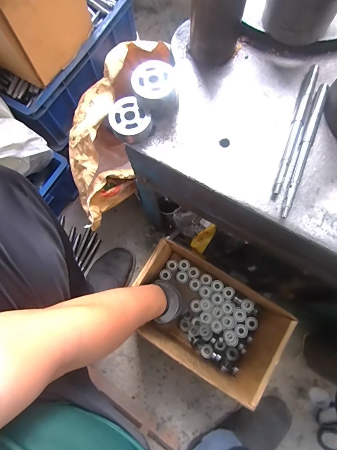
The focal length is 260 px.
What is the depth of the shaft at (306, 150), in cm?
32.0
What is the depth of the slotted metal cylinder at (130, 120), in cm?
33.5
